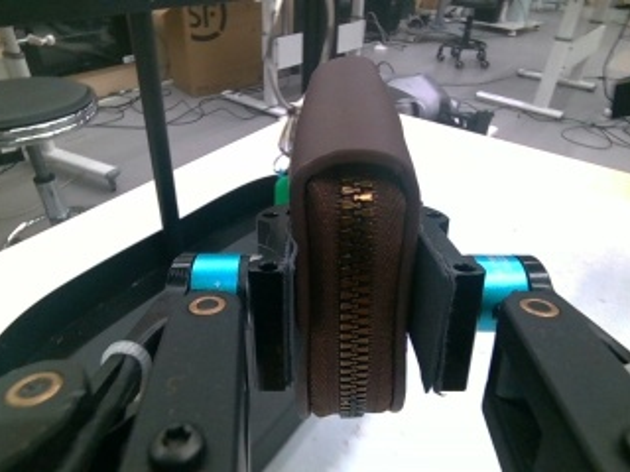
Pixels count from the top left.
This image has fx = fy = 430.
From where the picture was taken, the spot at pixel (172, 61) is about 2.4 m away.
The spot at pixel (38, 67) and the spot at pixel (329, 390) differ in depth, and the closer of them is the spot at pixel (329, 390).
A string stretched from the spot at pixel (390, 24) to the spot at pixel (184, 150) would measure 2.4 m.
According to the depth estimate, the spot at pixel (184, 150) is 1.8 m from the camera.
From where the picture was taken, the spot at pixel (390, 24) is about 3.5 m away.
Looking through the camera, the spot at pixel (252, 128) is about 2.1 m away.
